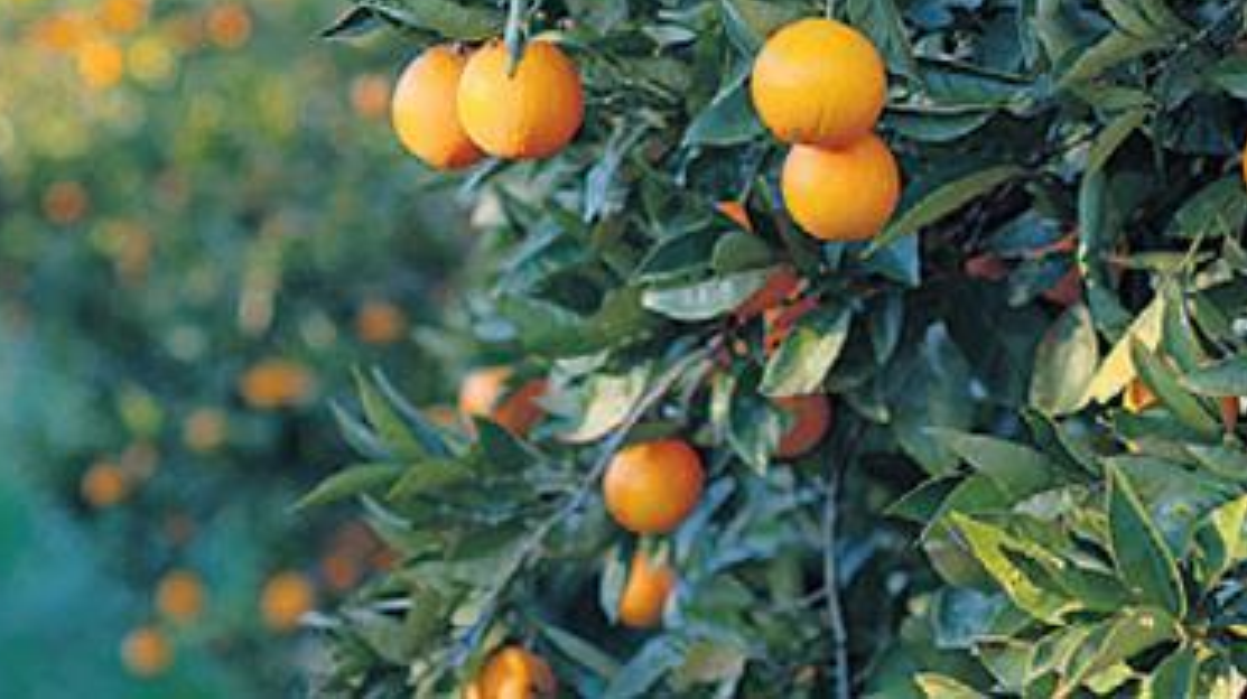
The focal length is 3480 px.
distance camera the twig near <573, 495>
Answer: It's 200.9 cm away.
